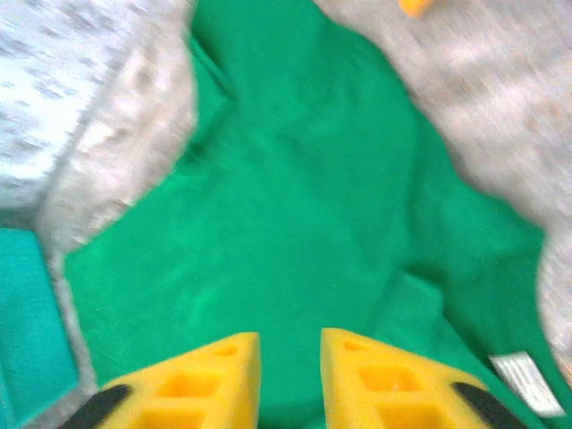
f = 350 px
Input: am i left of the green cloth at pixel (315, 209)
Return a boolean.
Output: true
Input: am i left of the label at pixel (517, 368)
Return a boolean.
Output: true
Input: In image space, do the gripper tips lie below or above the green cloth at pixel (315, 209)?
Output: below
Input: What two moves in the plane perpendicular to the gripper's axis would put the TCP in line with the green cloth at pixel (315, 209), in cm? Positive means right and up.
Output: (1.9, -3.1)
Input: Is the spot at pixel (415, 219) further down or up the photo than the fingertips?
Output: up
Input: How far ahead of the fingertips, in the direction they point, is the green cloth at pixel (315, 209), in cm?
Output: 15.9
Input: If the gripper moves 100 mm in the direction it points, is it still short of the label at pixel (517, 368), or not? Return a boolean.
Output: false
